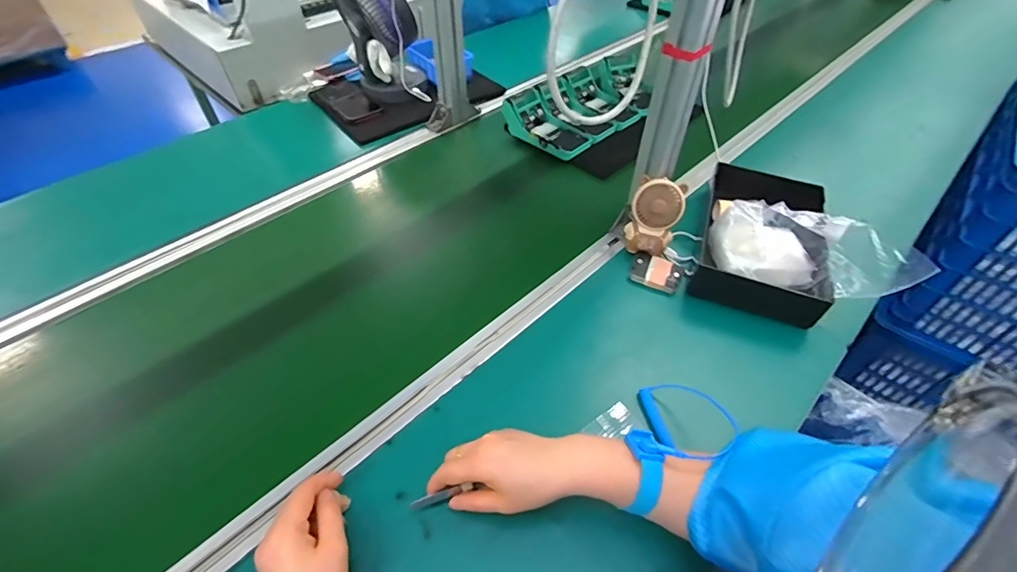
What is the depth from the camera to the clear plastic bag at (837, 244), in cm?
61.4
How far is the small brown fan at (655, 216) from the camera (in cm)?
65.0
